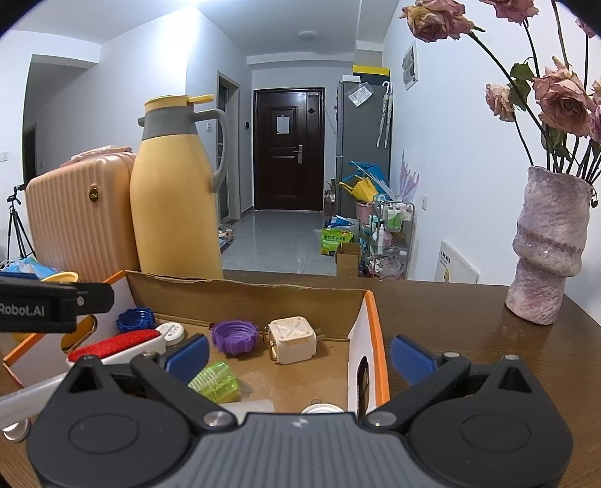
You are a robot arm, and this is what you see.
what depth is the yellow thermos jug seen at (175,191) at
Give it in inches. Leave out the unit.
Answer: 13.8
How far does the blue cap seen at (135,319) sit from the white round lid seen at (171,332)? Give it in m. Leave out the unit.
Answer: 0.059
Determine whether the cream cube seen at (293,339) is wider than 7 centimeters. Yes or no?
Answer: no
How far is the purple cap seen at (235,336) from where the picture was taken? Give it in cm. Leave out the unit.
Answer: 29.8
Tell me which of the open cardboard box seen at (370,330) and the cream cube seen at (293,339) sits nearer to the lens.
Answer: open cardboard box
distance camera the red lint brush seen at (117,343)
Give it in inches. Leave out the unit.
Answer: 8.7
